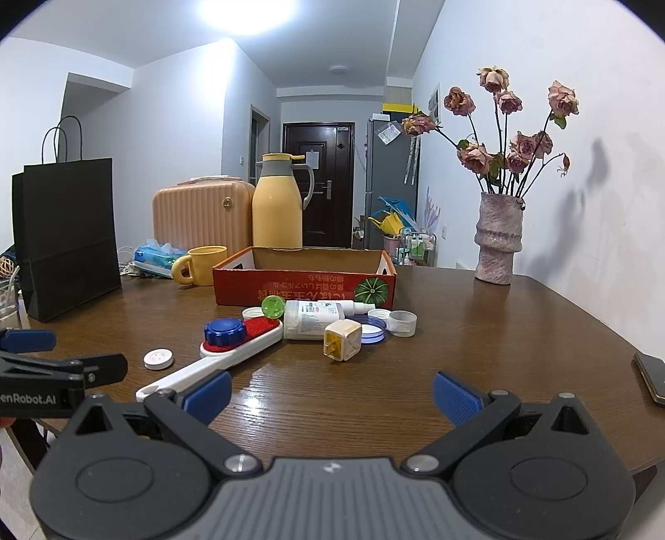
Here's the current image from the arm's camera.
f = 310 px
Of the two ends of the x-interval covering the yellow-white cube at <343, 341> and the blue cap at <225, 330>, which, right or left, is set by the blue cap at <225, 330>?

Left

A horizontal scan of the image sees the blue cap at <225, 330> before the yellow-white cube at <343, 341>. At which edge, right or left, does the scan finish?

Right

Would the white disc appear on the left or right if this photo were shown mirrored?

Right

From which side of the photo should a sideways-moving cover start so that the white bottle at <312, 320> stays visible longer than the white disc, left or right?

Left

